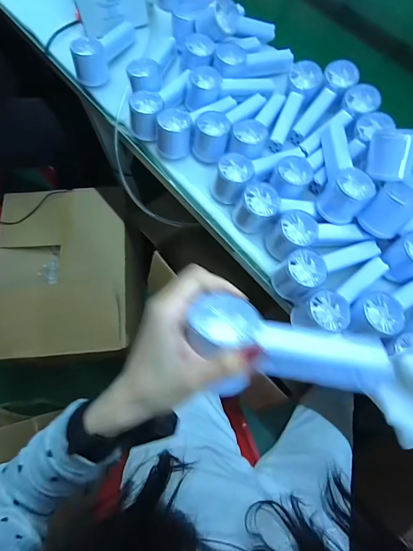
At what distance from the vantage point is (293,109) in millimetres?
516

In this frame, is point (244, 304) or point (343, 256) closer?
point (244, 304)

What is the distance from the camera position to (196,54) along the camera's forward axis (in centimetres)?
52.5

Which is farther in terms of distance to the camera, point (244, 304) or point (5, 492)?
point (5, 492)

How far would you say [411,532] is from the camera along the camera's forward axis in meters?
0.668

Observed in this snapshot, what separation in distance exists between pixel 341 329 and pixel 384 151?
0.773 ft

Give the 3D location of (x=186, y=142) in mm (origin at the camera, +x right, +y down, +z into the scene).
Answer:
(-32, -219, 507)

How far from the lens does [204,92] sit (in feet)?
1.699

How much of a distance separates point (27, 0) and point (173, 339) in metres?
0.926

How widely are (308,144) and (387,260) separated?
21.3 cm

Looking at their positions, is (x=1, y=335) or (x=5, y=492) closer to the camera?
(x=5, y=492)

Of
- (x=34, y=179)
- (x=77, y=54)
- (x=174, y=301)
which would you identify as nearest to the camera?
(x=174, y=301)

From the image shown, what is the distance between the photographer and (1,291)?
807 millimetres

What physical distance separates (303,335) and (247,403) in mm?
832

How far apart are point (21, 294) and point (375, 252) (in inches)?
32.77

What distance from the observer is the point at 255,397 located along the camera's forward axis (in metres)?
1.033

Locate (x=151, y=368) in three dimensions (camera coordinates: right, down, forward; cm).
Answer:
(-4.1, 6.8, 23.9)

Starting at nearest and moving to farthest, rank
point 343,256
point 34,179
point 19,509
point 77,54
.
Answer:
point 19,509 < point 343,256 < point 77,54 < point 34,179

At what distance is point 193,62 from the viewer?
534 millimetres

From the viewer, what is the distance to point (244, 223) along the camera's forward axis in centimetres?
48.0

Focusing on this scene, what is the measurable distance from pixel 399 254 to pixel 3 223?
95.2 cm

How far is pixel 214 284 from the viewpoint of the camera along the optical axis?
0.846 feet

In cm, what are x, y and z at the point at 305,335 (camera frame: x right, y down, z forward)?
(8.6, 5.1, 28.3)
